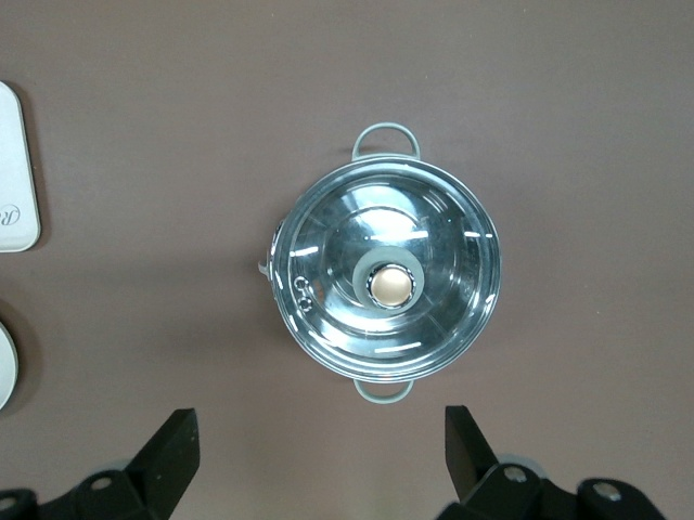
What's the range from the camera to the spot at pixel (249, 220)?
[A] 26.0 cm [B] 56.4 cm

[B]

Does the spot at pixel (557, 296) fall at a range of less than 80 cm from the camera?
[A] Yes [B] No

[A]

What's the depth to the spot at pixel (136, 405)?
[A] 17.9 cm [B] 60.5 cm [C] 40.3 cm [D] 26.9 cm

[B]

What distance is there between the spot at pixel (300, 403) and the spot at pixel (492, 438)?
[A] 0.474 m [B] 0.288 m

[B]

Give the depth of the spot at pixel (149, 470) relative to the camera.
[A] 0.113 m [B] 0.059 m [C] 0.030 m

[A]

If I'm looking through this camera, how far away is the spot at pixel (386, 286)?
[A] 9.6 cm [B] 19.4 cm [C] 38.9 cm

[C]

